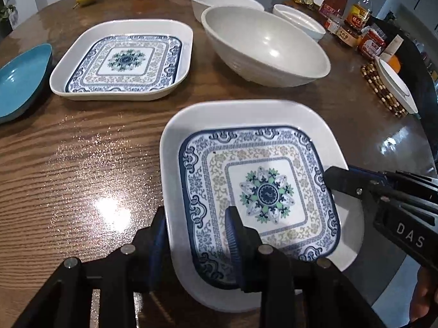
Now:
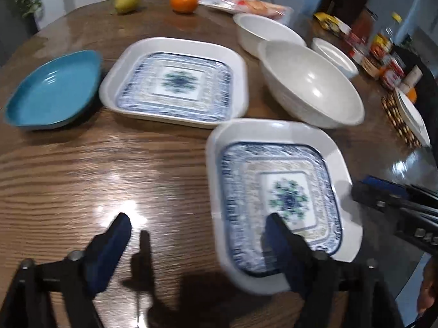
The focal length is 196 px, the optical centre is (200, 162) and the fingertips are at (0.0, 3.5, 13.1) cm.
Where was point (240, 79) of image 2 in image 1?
[189, 49]
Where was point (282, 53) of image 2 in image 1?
[230, 17]
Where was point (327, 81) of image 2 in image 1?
[286, 41]
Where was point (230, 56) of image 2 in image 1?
[180, 29]
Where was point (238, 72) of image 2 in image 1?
[188, 42]
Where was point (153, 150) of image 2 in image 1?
[94, 128]
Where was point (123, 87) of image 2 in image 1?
[73, 73]
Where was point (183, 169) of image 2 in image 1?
[122, 143]
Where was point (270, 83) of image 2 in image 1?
[218, 48]
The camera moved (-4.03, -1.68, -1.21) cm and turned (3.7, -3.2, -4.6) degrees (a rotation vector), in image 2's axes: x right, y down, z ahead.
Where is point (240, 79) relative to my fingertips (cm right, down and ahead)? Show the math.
In image 1: (189, 49)
Lens distortion: too large to triangulate
Estimated depth ≈ 22.3 cm
Right of the camera ≈ 4.9 cm
Down from the camera ≈ -10.3 cm
Offset = (right, down, depth) - fingertips = (4.9, -10.3, 22.3) - (0.0, 3.5, 13.1) = (4.9, -13.8, 9.2) cm
Is that point where the fingertips would close? no
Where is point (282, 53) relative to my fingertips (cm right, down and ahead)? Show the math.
In image 1: (230, 17)
Lens distortion: too large to triangulate
Estimated depth ≈ 21.9 cm
Right of the camera ≈ 10.9 cm
Down from the camera ≈ -14.8 cm
Offset = (right, down, depth) - fingertips = (10.9, -14.8, 21.9) - (0.0, 3.5, 13.1) = (10.9, -18.3, 8.8) cm
Is that point where the fingertips would close? no
